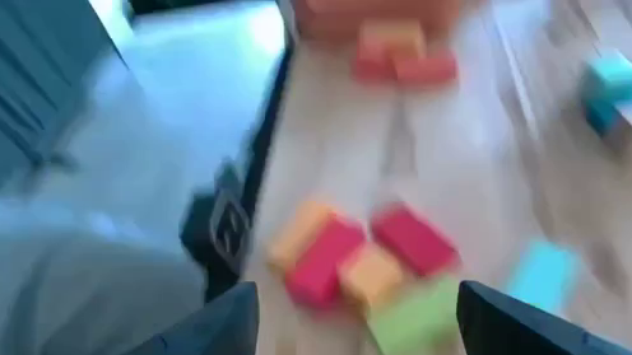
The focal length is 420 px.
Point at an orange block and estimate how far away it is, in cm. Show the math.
Position in the image: (371, 272)
Edge pixels: (352, 295), (391, 256)
Apparent size = sqrt((391 - 352)**2 + (295 - 256)**2) = 55 px
Physical size ~ 3.6 cm
Depth = focal length * physical size / apparent size = 420 * 3.6 / 55 = 27.5 cm
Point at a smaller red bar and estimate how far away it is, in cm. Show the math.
Position in the image: (311, 279)
Edge pixels: (306, 306), (341, 218)
Apparent size = sqrt((341 - 306)**2 + (306 - 218)**2) = 95 px
Physical size ~ 6.3 cm
Depth = focal length * physical size / apparent size = 420 * 6.3 / 95 = 27.9 cm
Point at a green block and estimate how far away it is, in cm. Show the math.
Position in the image: (408, 327)
Edge pixels: (405, 295), (433, 341)
Apparent size = sqrt((433 - 405)**2 + (341 - 295)**2) = 54 px
Physical size ~ 3.1 cm
Depth = focal length * physical size / apparent size = 420 * 3.1 / 54 = 24.1 cm
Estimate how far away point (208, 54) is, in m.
2.185
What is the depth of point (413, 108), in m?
0.390
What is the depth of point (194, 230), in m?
0.275
